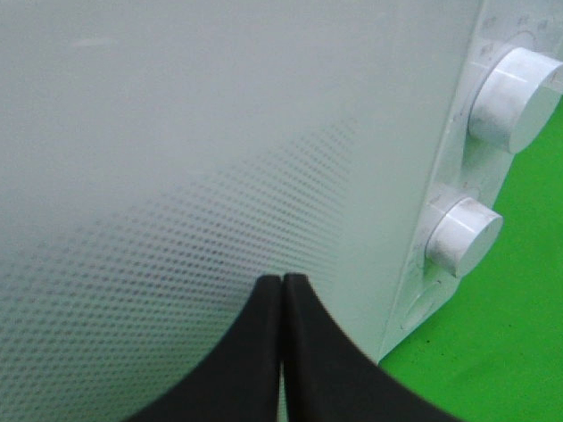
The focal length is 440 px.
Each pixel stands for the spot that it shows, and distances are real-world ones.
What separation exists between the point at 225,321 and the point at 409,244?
0.452 ft

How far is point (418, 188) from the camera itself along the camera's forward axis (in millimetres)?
225

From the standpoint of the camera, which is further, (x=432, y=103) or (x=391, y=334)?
(x=391, y=334)

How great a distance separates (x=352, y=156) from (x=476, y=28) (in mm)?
84

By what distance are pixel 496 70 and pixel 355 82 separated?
10.7 centimetres

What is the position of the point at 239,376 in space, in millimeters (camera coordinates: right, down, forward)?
(-7, 27, 73)

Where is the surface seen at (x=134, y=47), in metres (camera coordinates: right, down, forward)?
(-0.030, -0.034, 0.090)

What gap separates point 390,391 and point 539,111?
20.9 centimetres

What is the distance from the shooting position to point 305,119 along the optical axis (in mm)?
137

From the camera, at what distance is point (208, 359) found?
0.079 m

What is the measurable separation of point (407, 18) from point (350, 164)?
2.15 inches

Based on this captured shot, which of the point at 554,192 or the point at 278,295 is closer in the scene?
the point at 278,295

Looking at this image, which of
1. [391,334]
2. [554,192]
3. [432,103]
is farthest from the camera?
[554,192]

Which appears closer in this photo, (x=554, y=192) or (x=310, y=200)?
(x=310, y=200)

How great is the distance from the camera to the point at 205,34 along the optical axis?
10.0 cm

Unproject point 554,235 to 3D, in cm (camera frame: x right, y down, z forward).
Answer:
(29.2, 2.6, 47.8)

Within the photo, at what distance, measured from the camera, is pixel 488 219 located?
266 mm

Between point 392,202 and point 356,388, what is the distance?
151 millimetres

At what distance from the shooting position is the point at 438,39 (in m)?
0.172

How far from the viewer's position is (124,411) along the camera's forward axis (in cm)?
13.5

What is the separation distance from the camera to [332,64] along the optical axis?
135mm

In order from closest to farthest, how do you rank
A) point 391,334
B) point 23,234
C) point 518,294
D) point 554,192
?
point 23,234 < point 391,334 < point 518,294 < point 554,192

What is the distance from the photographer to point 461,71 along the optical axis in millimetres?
198
